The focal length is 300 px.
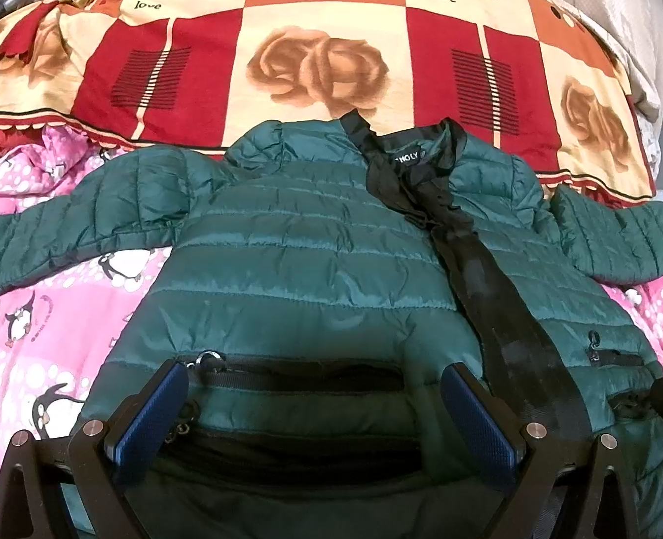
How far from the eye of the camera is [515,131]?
15.46 inches

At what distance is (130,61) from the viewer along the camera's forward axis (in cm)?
33.7

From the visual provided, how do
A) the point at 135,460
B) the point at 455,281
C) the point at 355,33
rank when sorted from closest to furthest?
the point at 135,460 < the point at 455,281 < the point at 355,33

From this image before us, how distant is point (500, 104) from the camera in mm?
381

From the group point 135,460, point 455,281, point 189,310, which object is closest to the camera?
point 135,460

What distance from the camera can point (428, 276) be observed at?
19.5cm

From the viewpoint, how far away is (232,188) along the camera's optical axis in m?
0.262

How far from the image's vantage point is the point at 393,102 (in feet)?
1.261

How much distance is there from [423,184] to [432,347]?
10.77 inches

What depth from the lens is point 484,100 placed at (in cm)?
38.2

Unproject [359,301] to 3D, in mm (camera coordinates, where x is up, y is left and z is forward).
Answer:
(-18, -16, 173)

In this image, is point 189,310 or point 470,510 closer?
point 470,510

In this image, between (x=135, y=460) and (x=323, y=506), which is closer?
(x=135, y=460)

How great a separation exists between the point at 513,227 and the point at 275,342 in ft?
1.119

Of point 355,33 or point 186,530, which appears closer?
point 186,530

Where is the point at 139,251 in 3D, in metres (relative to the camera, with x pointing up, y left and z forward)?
(0.017, 0.162, 0.222)

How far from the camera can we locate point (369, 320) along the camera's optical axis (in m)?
0.163

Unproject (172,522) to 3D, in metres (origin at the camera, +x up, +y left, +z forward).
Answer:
(-0.094, 0.058, 0.072)

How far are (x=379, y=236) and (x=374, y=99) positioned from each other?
26.4 centimetres

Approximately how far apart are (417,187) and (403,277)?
0.200 metres

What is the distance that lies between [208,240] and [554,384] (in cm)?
23.9

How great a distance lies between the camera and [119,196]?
8.85 inches

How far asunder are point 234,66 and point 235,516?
1.675 ft
